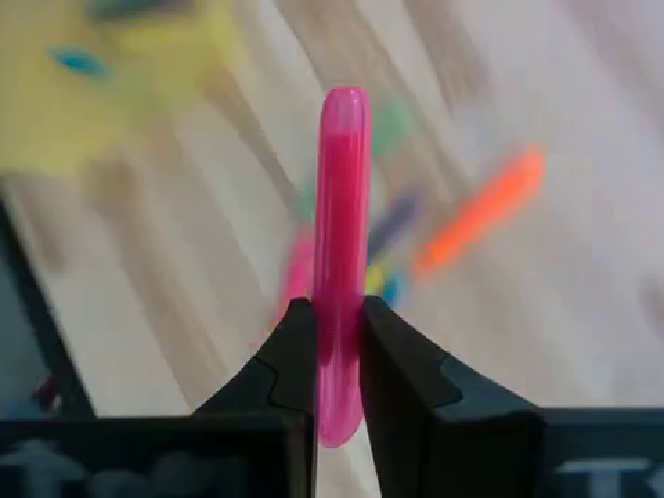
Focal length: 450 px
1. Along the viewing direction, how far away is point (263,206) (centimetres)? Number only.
27.5
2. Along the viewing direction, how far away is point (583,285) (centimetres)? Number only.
24.4
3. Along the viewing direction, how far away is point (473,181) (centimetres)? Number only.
25.6
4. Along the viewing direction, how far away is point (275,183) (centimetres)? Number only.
27.4
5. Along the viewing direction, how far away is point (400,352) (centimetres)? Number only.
7.9
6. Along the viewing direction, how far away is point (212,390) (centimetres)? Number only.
27.5
